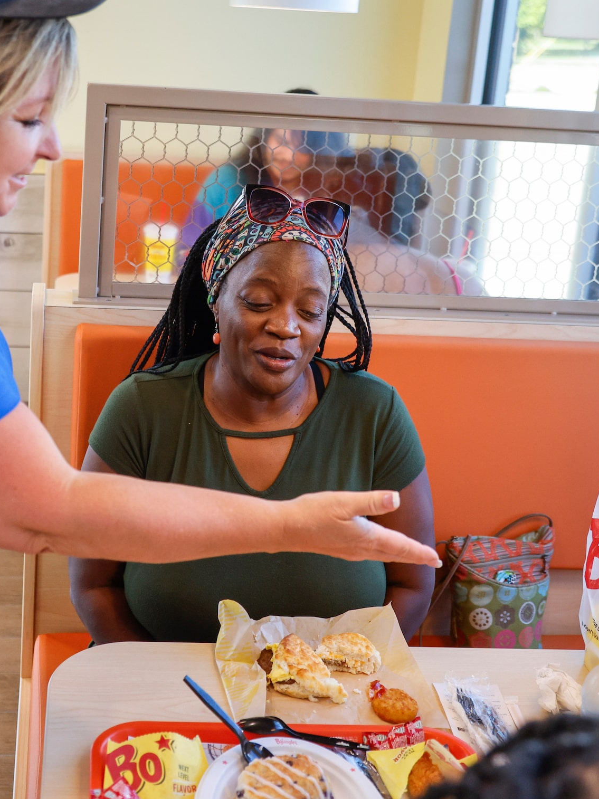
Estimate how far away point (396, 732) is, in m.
1.150
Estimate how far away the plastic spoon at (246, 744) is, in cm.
112.7
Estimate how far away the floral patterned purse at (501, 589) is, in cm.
186.7
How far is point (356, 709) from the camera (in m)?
1.276
